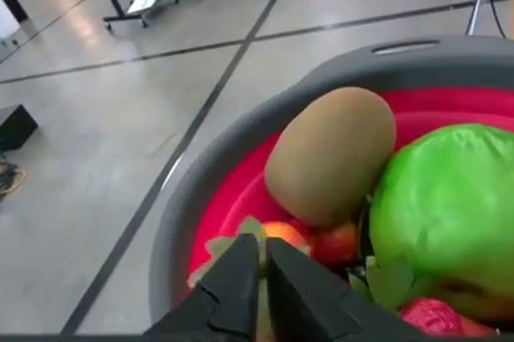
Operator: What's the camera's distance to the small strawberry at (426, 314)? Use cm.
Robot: around 13.2cm
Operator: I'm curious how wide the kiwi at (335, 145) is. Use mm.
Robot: around 47mm
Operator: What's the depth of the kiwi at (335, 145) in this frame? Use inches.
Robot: around 7.0in
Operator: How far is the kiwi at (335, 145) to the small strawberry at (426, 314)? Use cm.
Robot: around 7.7cm
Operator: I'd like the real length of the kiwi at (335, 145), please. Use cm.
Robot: around 6.9cm
